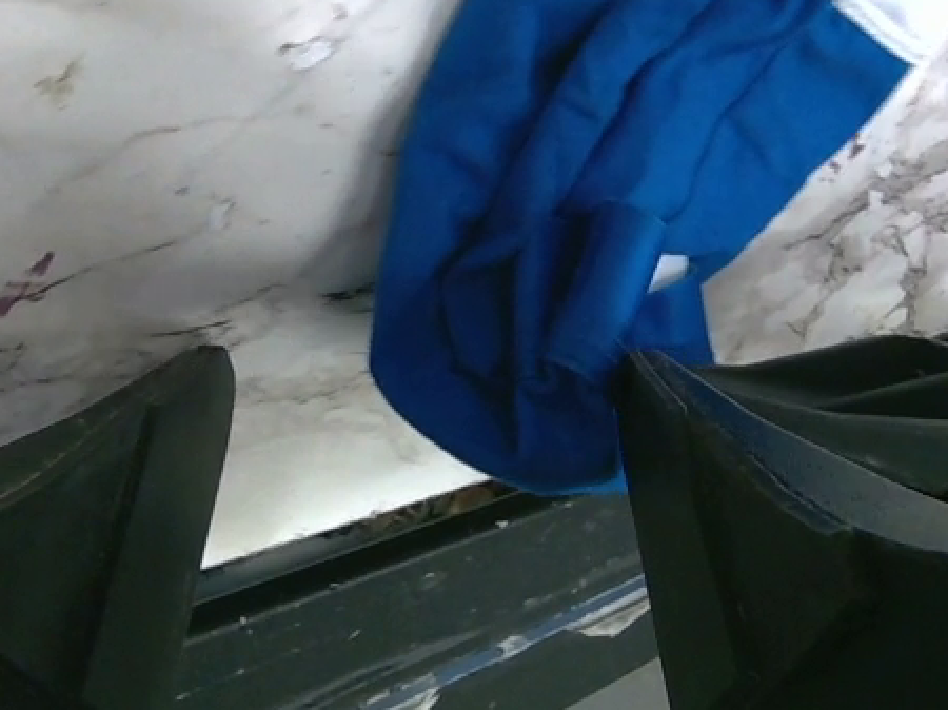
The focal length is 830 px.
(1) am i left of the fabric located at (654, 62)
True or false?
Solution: True
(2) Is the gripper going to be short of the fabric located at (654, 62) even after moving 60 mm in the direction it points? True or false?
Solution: False
